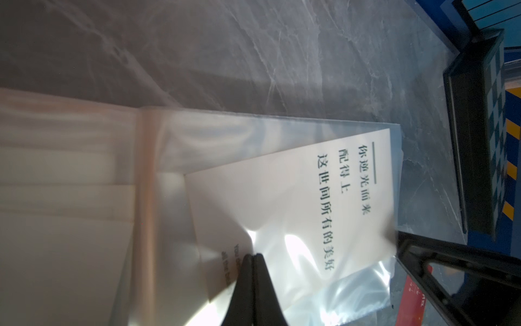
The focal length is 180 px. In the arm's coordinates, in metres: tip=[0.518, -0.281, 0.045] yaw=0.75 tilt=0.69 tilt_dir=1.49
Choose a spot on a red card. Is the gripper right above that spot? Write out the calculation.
Red card: at (413, 302)
Going straight down, the gripper lands at: (235, 244)
Gap right in the picture ~ 0.273 m
Gap up in the picture ~ -0.144 m
Picture right, in the arm's axes = (cos(yaw), sin(yaw)) = (cos(0.75), sin(0.75)) = (0.732, 0.682)
Picture up, in the arm's axes = (-sin(yaw), cos(yaw)) = (-0.682, 0.732)
Move = gap right * picture right + gap up * picture up = 0.273 * (0.732, 0.682) + (-0.144) * (-0.682, 0.732) = (0.298, 0.081) m
New position = tip + move = (0.518, -0.281) + (0.298, 0.081) = (0.816, -0.200) m
Distance to move = sqrt(0.298**2 + 0.081**2) = 0.309 m
Lined up (within 0.02 m)? 0.309 >= 0.02, so no
